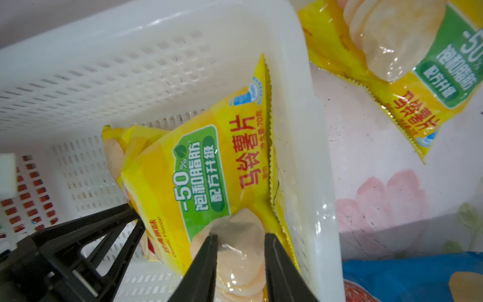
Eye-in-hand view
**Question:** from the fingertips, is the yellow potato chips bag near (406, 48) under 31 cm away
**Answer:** yes

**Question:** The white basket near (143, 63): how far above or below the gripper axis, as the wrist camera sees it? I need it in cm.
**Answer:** 8.4 up

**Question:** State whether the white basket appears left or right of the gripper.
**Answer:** left

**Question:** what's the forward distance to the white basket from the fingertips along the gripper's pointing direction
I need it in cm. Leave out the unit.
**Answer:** 6.5

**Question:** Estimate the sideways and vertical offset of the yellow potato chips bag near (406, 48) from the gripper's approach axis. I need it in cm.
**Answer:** 11.1 right / 9.3 up

